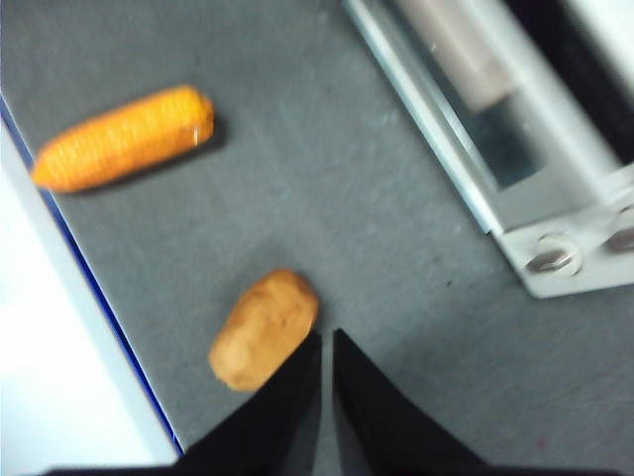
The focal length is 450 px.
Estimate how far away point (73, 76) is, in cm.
36.5
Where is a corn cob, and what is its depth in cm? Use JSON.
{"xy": [124, 137], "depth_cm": 32.5}
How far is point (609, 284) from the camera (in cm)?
32.0
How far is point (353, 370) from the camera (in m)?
0.095
